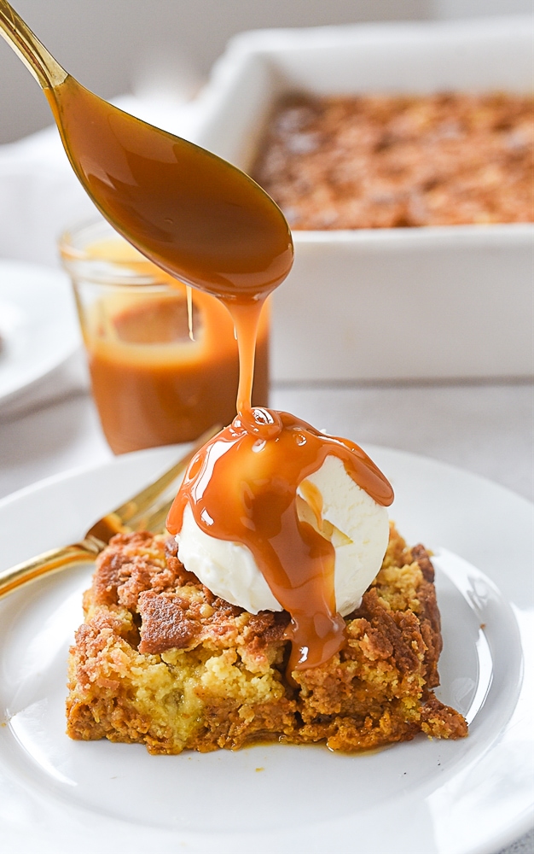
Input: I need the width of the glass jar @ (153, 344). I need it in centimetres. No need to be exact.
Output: 8 centimetres.
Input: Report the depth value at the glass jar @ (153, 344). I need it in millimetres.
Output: 479 millimetres.
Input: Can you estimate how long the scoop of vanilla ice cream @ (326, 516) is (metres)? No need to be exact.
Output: 0.05 metres.
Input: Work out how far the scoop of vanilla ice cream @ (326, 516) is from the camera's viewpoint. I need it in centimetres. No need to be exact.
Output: 36 centimetres.
